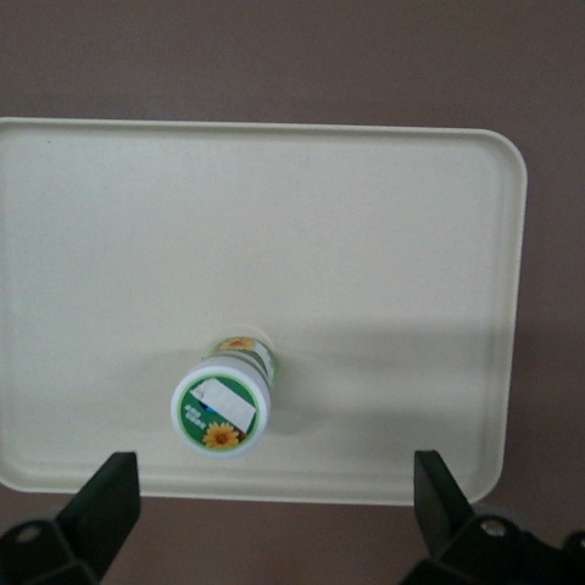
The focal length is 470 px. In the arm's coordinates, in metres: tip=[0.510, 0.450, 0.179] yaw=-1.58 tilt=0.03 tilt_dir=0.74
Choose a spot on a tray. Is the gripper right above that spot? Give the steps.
Tray: at (338, 244)
Spot straight below the gripper: (300, 339)
Offset right in the picture ≈ 0.028 m
Offset up in the picture ≈ 0.068 m
Picture right, in the arm's axes = (cos(yaw), sin(yaw)) = (cos(-1.58), sin(-1.58)) = (-0.009, -1.000)
Picture up, in the arm's axes = (-sin(yaw), cos(yaw)) = (1.000, -0.009)
Move = offset right · picture right + offset up · picture up = 0.028 · (-0.009, -1.000) + 0.068 · (1.000, -0.009) = (0.068, -0.029) m
New position = tip + move = (0.510, 0.450) + (0.068, -0.029) = (0.578, 0.421) m
Length of the move = √(0.068² + (-0.029)²) = 0.074 m
Lined up (within 0.02 m)? 0.074 ≥ 0.02, so no
